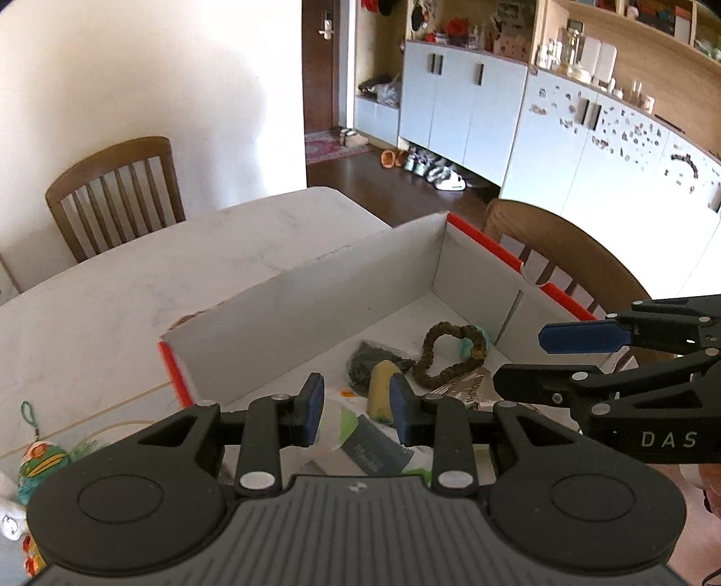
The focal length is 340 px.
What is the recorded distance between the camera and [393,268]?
0.32m

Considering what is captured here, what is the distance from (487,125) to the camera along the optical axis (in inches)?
67.86

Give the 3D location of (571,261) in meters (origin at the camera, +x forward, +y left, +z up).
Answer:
(0.473, -0.353, 0.063)

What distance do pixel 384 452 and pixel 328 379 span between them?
4.39 inches

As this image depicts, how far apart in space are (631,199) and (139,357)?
1871 mm

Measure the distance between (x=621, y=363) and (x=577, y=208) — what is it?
4.746ft

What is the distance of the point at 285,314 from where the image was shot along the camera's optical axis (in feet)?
0.87

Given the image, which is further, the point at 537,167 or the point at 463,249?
the point at 537,167

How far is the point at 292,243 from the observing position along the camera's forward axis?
45.3cm

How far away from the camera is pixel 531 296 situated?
26.4cm

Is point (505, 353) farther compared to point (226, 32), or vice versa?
point (226, 32)

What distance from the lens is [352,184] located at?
2.21m

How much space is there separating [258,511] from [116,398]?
326mm

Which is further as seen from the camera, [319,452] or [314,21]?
[314,21]

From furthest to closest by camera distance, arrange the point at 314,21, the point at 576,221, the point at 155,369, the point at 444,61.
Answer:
the point at 314,21, the point at 444,61, the point at 576,221, the point at 155,369

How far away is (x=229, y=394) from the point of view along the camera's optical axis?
270 millimetres

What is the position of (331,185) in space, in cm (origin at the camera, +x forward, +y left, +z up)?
(219.8, 16.8, 77.7)

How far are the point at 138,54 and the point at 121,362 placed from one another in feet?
3.20

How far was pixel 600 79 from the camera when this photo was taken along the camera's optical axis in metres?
1.15

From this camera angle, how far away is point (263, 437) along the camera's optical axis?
78mm

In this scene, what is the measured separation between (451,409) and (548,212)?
0.52m

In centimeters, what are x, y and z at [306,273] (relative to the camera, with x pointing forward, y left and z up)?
(25.6, 3.9, 2.0)

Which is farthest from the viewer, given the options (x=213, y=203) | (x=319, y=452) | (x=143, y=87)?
(x=213, y=203)
